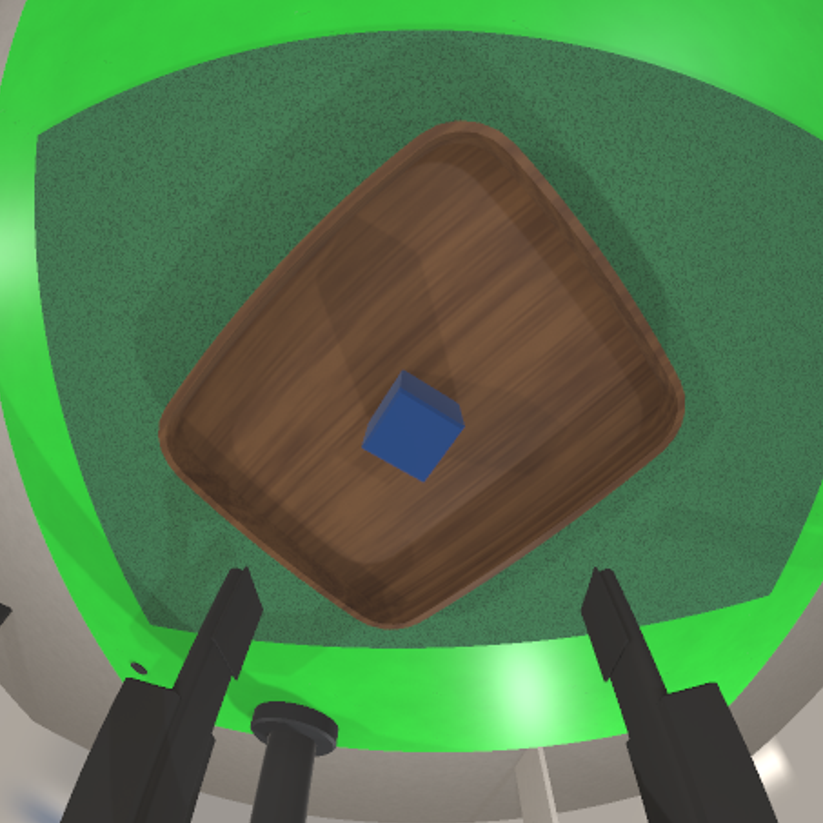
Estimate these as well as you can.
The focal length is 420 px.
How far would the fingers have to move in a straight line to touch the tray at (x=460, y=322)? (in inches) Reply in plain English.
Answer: The distance separating the tray at (x=460, y=322) from the fingertips is 5.0 in.
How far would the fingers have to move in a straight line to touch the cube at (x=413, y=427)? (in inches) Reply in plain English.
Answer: The distance separating the cube at (x=413, y=427) from the fingertips is 3.1 in.
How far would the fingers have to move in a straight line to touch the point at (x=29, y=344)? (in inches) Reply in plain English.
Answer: The distance separating the point at (x=29, y=344) from the fingertips is 11.8 in.
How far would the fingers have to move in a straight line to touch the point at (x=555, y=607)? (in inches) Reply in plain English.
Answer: The distance separating the point at (x=555, y=607) from the fingertips is 7.7 in.
